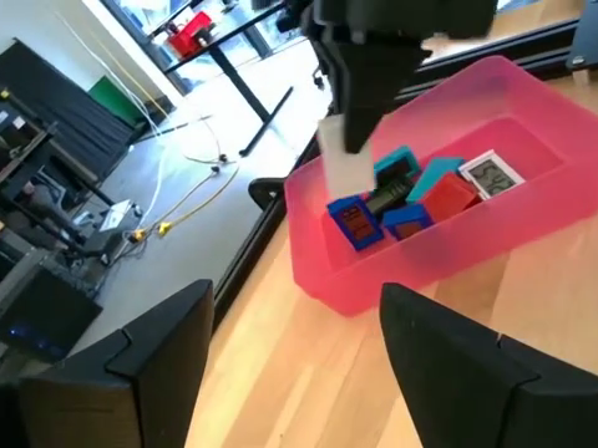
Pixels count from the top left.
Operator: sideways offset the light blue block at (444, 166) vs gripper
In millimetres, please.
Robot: Right 177mm.
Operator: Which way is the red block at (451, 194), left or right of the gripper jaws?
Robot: Right.
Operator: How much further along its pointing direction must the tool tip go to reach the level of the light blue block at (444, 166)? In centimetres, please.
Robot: About 30.8cm.
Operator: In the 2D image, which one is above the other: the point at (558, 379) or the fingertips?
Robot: The fingertips.
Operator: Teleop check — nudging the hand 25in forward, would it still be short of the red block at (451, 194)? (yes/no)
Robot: No.
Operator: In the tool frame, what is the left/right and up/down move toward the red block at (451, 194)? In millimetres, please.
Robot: Right 168mm; down 43mm.
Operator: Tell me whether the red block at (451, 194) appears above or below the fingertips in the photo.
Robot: Above.
